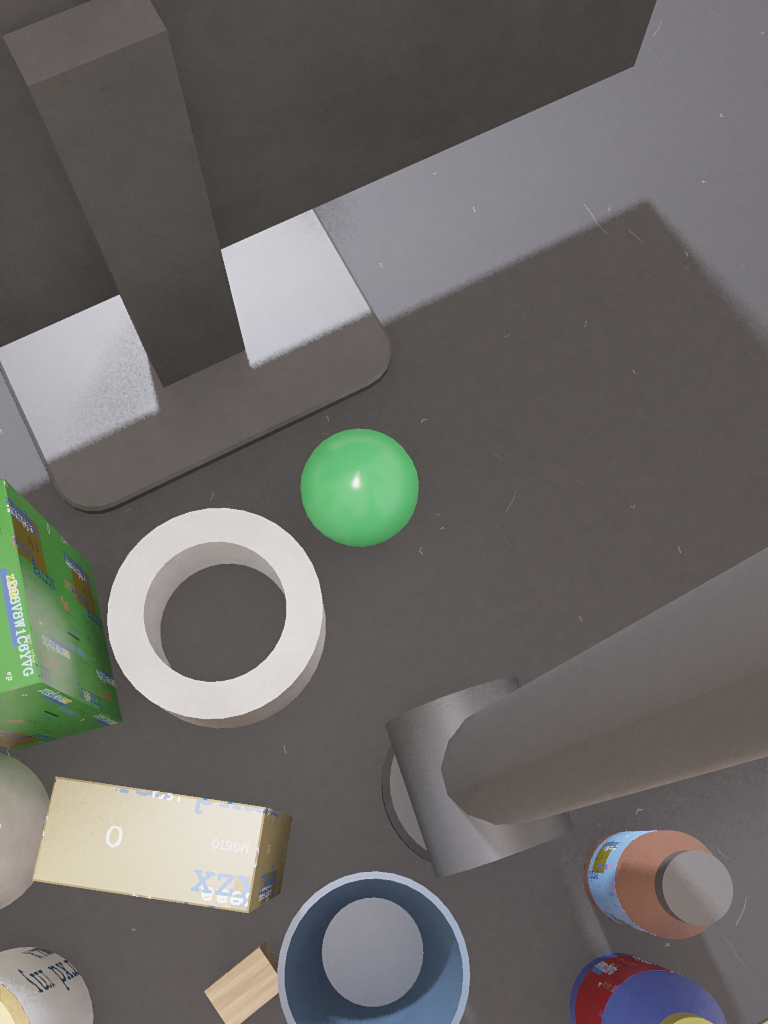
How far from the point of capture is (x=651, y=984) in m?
0.471

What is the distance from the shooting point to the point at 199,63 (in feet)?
1.501

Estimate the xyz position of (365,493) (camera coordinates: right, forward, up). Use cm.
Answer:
(-1.0, 57.1, 1.0)

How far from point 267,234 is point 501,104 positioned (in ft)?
0.553

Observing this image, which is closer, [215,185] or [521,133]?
[215,185]

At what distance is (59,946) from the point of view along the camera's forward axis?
562 millimetres

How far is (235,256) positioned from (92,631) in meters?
0.253

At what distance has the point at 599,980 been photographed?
1.705ft

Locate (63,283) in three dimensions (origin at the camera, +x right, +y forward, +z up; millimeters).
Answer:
(-165, 549, 118)

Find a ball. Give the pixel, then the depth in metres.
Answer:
(359, 487), 0.570 metres

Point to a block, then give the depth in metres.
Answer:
[245, 986], 0.526 metres

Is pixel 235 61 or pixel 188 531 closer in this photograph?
pixel 235 61

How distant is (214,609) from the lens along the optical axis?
616 mm

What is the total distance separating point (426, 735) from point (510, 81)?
0.355 meters

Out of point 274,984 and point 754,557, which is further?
point 274,984

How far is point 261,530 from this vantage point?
580 mm

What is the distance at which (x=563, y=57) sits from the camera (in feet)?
1.931

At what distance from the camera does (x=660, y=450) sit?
649mm

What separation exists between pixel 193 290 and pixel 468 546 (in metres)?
0.214
